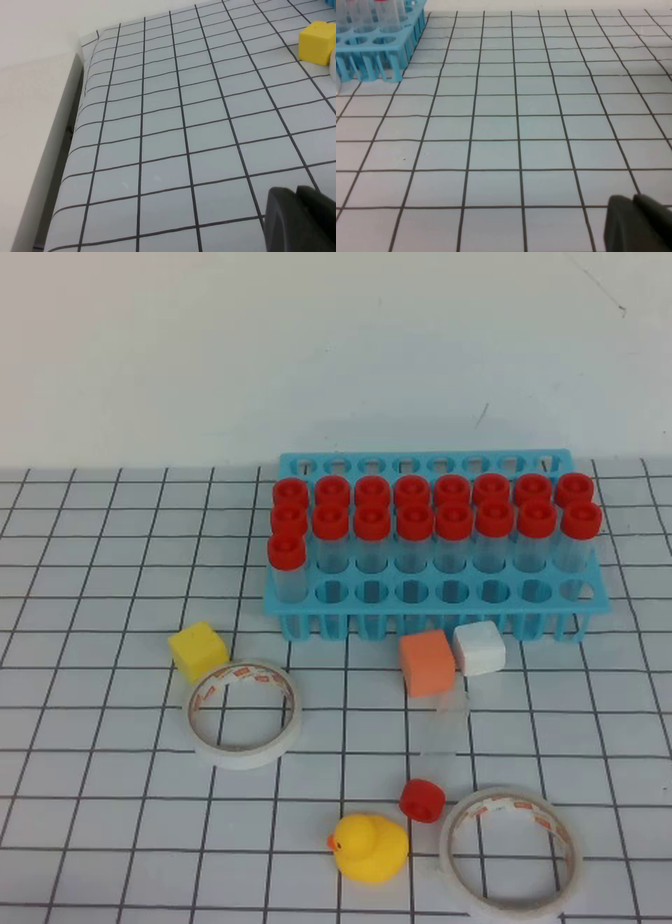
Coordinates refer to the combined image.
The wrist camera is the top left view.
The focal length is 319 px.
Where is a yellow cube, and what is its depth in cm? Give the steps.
Position in the image: (317, 42)
Edges: (317, 21), (317, 64)
Size in the image = 64 - 21 = 43 px
Physical size ≈ 5.0 cm
Depth = focal length · physical size / size in the image = 319 · 5.0 / 43 = 37.1 cm
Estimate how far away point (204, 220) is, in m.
0.25
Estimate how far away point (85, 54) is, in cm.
60.2
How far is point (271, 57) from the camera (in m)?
0.41
